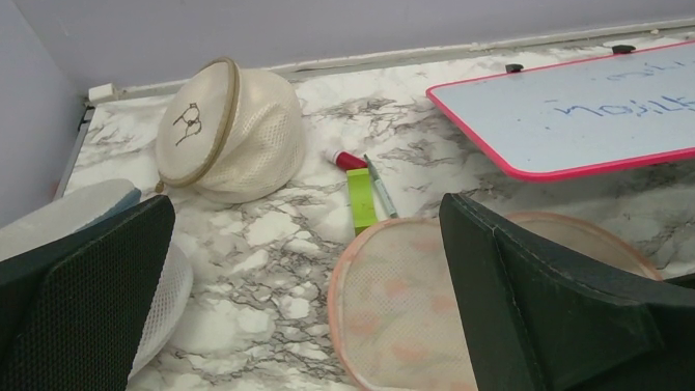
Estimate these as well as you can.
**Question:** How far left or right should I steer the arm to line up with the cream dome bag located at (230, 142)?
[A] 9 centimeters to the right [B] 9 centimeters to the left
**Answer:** [B]

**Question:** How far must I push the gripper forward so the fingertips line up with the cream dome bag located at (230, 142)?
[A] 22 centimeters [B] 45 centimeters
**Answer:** [A]

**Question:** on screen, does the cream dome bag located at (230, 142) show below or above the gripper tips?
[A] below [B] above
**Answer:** [B]

